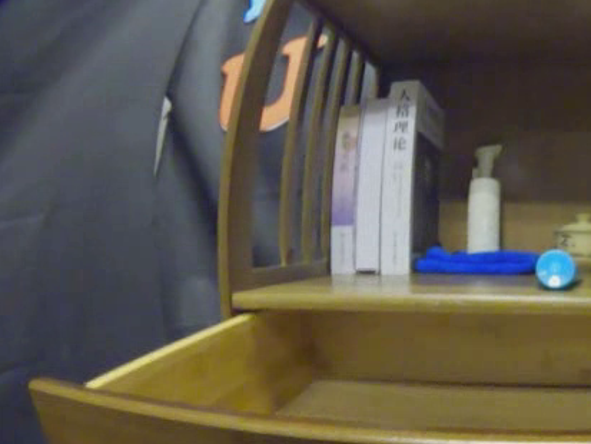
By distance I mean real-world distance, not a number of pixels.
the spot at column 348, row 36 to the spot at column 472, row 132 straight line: 0.27 meters
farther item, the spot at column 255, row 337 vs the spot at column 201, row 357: the spot at column 255, row 337
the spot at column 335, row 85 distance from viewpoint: 0.63 meters
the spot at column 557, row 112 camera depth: 0.62 meters
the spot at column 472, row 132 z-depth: 0.68 meters
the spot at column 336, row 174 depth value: 0.61 meters
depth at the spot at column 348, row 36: 0.63 meters
